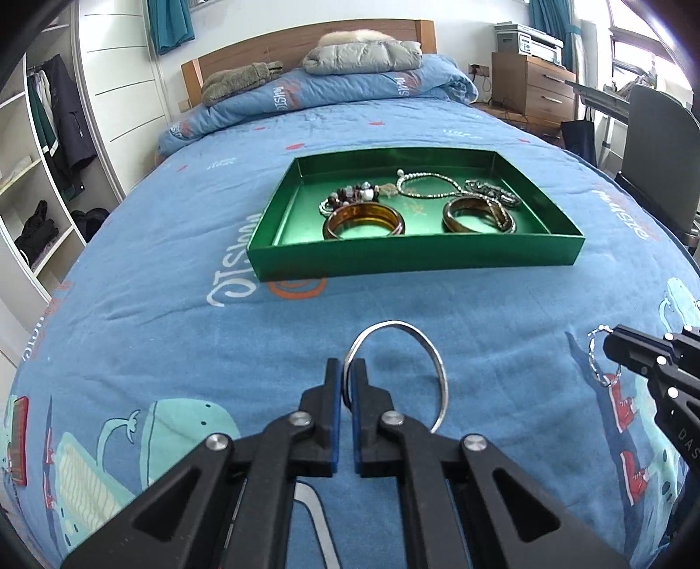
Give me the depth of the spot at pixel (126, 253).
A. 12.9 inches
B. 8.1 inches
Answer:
A
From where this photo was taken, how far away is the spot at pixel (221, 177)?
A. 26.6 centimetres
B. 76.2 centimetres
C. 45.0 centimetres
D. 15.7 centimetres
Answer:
C
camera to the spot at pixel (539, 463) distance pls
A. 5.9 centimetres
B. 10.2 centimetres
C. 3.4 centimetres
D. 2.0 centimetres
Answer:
B
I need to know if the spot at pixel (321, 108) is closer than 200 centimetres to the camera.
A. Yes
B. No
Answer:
A
